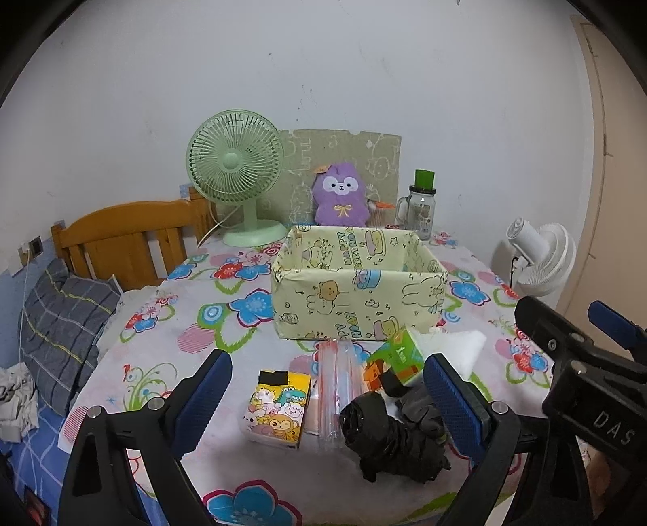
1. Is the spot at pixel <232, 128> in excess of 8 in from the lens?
yes
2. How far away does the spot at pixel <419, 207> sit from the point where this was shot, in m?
0.587 m
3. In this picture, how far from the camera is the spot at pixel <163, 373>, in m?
0.238 m
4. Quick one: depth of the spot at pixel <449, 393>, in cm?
8.1 cm
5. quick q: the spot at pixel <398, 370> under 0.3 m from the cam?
yes
